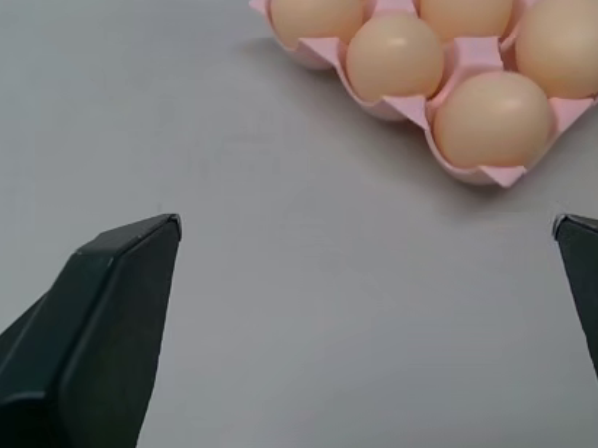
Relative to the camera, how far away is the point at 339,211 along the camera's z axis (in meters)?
0.211

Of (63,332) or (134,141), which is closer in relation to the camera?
(63,332)

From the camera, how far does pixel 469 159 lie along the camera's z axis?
19.8cm

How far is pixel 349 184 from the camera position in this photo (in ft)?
0.720

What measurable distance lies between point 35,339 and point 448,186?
0.595 feet

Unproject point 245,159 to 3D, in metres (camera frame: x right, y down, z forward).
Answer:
(-0.021, -0.025, 0.224)

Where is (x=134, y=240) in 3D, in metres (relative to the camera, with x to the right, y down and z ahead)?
(-0.023, 0.002, 0.081)

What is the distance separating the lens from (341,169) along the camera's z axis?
0.733 feet

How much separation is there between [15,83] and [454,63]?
18.4cm

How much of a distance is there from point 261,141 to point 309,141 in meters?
0.019

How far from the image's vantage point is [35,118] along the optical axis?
23.4cm

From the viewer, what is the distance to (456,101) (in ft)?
0.670

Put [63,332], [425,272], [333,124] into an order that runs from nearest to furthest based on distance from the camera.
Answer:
[63,332] < [425,272] < [333,124]

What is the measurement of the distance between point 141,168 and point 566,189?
16.5 cm

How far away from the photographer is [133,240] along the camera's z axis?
8.1 cm

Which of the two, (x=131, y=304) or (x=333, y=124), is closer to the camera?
(x=131, y=304)

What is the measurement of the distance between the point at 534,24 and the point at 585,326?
0.153 m

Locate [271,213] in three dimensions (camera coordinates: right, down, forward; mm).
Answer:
(-10, -4, 209)

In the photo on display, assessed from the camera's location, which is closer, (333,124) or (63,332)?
(63,332)

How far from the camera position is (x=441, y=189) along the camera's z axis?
0.721 feet

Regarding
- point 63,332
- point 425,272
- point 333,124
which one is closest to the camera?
point 63,332

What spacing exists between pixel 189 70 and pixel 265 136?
53 millimetres

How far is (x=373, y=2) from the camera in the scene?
0.775ft
